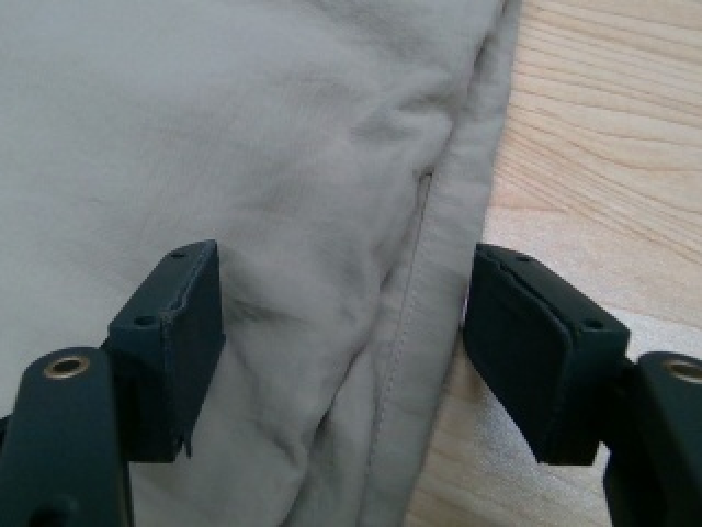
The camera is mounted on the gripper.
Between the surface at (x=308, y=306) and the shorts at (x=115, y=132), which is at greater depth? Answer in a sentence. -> As for the surface at (x=308, y=306) and the shorts at (x=115, y=132), the farther away is the shorts at (x=115, y=132).
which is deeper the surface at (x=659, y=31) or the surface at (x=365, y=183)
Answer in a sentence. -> Of the surface at (x=659, y=31) and the surface at (x=365, y=183), the camera is farther from the surface at (x=659, y=31).
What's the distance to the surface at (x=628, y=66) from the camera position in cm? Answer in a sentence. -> The surface at (x=628, y=66) lies at roughly 15.1 cm from the camera.
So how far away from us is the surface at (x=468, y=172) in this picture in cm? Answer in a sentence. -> From the lens, the surface at (x=468, y=172) is about 11.4 cm away.
